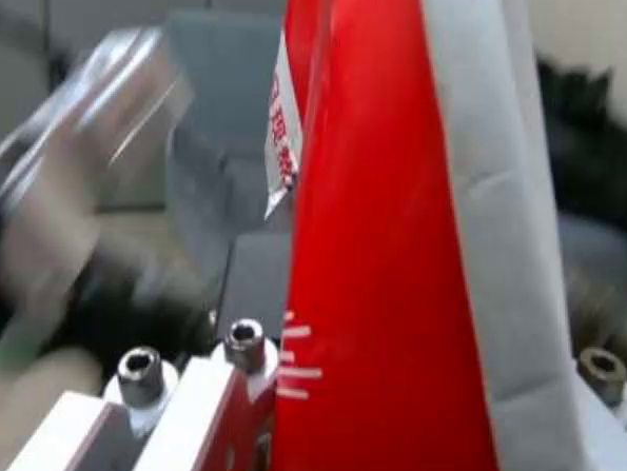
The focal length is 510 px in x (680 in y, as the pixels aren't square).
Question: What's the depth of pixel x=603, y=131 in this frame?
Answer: 938 mm.

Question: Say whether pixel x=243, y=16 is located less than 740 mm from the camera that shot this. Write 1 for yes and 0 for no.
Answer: 0

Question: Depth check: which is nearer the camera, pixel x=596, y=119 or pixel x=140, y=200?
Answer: Pixel x=596, y=119.

